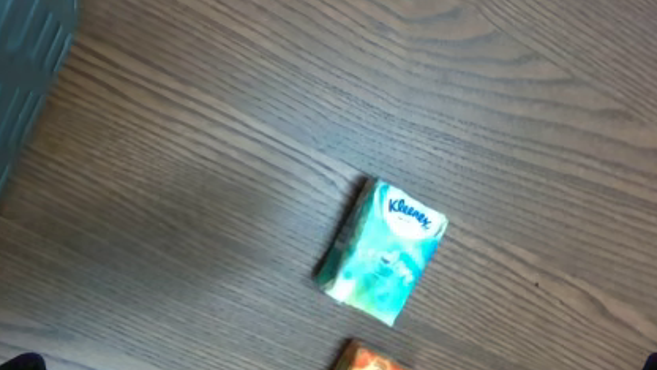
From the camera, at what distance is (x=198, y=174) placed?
0.30 meters

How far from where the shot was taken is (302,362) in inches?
12.74

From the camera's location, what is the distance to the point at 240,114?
1.006ft

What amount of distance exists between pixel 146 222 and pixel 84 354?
0.09 m

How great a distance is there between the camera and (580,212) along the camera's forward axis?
359mm

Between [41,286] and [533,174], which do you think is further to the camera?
[533,174]

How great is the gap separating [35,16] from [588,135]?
1.096 ft

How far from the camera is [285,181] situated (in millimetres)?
314

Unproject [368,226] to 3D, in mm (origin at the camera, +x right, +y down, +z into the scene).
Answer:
(23, 24, 296)

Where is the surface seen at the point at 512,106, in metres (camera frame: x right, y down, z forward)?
(0.121, -0.051, 0.343)

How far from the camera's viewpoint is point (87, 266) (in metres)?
0.29

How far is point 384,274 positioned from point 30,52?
209 mm

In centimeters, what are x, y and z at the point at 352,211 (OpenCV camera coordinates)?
(1.5, 1.6, 31.7)

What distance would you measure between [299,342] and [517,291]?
153 millimetres

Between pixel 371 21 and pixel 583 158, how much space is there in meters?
0.17

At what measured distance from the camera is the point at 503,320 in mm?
352

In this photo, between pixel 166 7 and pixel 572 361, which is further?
pixel 572 361

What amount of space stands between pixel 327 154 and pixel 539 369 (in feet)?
0.71

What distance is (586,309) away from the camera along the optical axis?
0.36 meters

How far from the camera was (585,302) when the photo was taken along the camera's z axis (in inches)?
14.35
